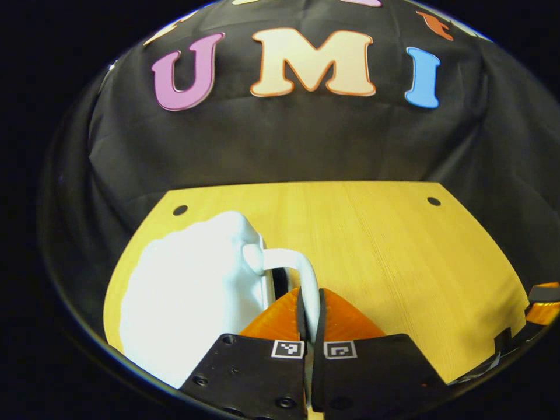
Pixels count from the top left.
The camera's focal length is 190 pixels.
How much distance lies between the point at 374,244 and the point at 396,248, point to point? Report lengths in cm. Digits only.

5.8

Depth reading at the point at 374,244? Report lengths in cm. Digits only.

39.4

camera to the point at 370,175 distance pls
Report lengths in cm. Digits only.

64.8

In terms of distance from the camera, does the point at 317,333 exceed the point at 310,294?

no

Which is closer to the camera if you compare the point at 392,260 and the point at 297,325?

point at 297,325

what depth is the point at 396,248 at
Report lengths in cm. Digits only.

37.2

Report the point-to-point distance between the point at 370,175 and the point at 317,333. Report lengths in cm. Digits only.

70.0

